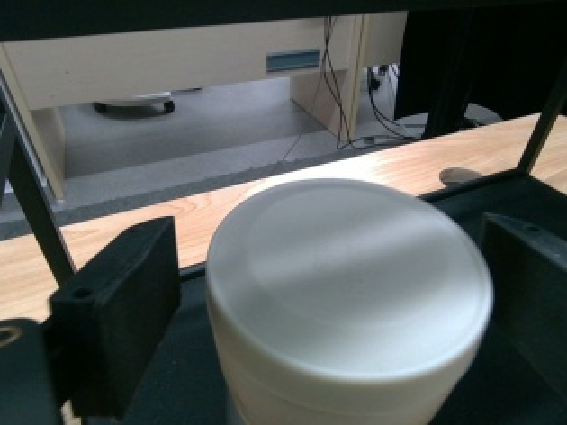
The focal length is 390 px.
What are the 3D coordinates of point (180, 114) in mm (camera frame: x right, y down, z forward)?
(-544, -520, 2077)

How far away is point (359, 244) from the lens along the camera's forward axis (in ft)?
0.275

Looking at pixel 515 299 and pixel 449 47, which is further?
pixel 449 47

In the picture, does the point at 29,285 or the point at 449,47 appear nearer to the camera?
the point at 29,285

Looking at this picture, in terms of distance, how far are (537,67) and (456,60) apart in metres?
0.260

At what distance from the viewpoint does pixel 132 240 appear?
0.282ft

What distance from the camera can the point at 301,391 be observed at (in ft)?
0.208

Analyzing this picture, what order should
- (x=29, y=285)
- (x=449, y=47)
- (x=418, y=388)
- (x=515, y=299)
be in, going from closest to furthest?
(x=418, y=388)
(x=515, y=299)
(x=29, y=285)
(x=449, y=47)

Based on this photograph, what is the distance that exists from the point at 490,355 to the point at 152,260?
0.198m

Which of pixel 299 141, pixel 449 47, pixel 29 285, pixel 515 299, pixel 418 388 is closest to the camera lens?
pixel 418 388

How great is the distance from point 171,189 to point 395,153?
4.008 ft

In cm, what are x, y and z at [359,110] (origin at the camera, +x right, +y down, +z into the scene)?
(39.7, -53.5, 205.8)

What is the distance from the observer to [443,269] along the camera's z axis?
0.080 m

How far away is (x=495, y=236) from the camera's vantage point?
8.9cm

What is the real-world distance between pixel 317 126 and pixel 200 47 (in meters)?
0.791

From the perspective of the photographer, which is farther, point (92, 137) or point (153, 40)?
point (92, 137)

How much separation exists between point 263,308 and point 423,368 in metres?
0.028

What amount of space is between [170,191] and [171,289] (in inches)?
57.36

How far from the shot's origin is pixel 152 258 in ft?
0.274

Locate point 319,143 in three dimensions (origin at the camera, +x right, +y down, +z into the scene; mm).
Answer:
(168, -324, 1832)

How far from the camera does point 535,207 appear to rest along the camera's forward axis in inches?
12.20

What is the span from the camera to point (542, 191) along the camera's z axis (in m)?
0.326

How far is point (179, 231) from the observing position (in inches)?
12.03
